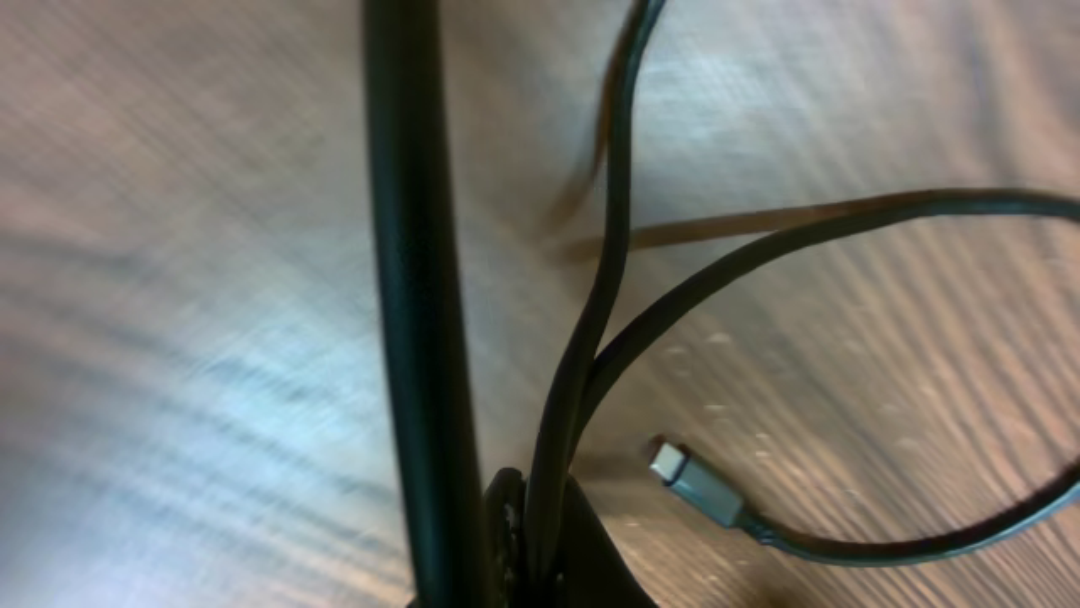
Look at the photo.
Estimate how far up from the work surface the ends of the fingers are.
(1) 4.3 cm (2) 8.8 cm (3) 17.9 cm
(1) 4.3 cm
